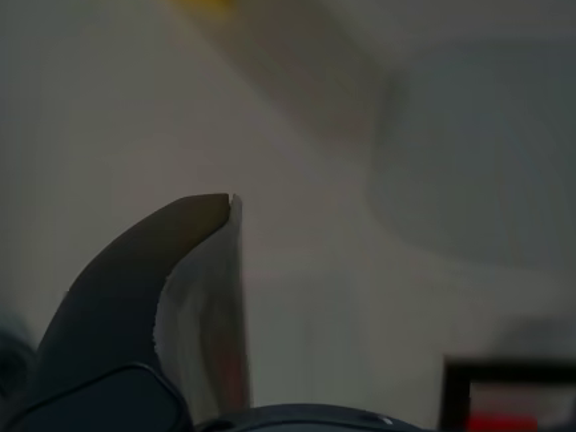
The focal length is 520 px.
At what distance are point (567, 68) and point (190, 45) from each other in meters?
0.19

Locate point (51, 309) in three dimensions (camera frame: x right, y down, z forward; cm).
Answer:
(-15.4, 6.0, 32.2)

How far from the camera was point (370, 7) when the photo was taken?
0.27m

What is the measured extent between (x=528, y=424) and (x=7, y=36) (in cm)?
38.5

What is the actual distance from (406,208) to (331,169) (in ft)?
0.15

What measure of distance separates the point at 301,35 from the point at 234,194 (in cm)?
9.2

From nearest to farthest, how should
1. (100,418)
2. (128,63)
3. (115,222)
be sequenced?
(100,418), (128,63), (115,222)

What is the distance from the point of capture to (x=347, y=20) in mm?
273

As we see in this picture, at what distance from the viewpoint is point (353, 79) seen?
280 millimetres

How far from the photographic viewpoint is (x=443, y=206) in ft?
0.97

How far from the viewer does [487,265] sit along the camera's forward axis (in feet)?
1.00

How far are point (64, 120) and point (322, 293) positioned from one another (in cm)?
18.1

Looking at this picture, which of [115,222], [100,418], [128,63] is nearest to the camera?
[100,418]

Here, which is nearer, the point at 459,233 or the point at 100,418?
the point at 100,418

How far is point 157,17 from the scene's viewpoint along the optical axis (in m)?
0.28

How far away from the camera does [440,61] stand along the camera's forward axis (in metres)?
0.28

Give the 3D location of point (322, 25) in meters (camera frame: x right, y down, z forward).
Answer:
(0.017, -0.097, 0.274)

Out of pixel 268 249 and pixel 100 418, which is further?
pixel 268 249

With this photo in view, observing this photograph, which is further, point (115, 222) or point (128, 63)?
point (115, 222)

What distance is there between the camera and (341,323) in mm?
316

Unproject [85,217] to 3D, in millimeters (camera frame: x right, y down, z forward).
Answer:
(-123, 1, 305)

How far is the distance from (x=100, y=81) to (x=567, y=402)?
33.4 centimetres

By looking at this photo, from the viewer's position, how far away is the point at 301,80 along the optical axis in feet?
0.92
